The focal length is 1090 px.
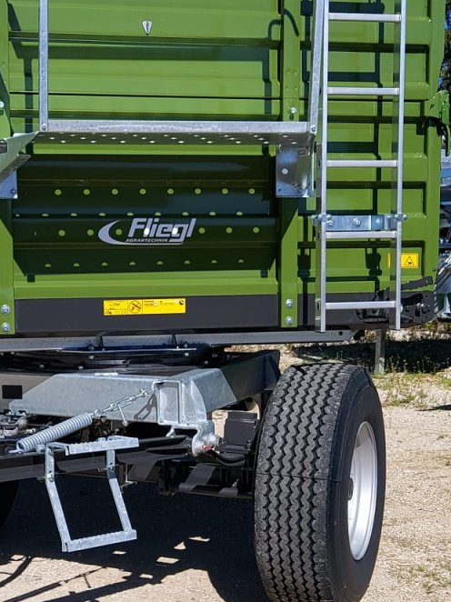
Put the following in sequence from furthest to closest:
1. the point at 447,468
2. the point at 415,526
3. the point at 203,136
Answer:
the point at 447,468 → the point at 415,526 → the point at 203,136

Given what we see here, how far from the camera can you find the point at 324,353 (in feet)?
46.0

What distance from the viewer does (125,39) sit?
4.52 m

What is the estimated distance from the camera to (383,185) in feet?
16.5

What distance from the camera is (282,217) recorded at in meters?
4.83

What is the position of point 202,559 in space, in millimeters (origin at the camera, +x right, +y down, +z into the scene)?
(-120, 1339, 5613)

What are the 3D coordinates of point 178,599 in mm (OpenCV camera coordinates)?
(-216, 1387, 5017)

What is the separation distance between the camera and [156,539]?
5.95 m

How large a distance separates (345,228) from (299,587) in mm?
1570

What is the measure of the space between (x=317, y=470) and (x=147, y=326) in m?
0.95

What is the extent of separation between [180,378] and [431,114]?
1.71 metres

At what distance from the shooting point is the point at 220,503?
680 centimetres

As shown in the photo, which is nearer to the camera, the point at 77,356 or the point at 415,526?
the point at 77,356

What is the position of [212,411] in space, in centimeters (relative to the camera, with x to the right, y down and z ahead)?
(-6, 48, 473)

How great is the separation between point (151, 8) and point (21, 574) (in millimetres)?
2772

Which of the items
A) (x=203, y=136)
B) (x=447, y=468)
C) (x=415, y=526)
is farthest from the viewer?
(x=447, y=468)

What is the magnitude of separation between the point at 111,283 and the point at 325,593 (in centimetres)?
158

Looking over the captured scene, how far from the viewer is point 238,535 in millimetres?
6085

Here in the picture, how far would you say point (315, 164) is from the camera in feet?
15.5

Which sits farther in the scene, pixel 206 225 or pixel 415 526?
pixel 415 526

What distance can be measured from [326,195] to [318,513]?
4.57 ft

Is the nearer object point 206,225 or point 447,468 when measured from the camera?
point 206,225

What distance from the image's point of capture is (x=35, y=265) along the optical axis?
4.55 meters
